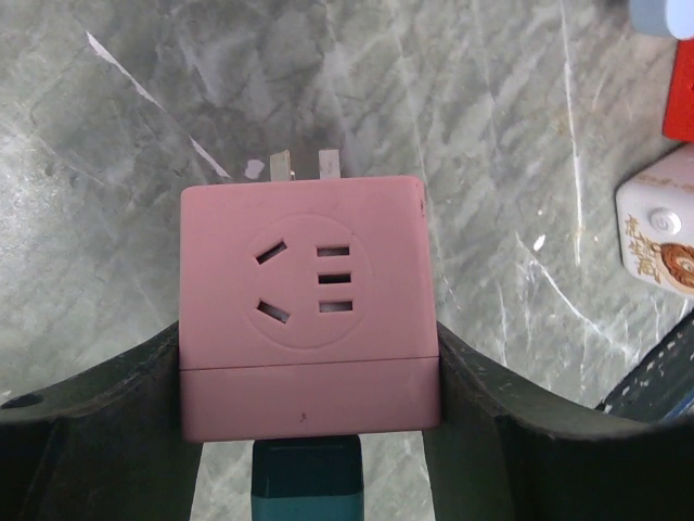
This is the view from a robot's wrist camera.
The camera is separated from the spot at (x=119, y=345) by 166 millimeters.
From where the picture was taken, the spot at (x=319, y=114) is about 166 millimeters away.
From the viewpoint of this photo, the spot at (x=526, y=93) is 196 millimeters away.
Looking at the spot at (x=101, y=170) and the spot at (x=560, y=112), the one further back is the spot at (x=560, y=112).
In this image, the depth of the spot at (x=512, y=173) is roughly 207 millimeters.
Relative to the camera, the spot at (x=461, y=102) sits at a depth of 186 millimeters.
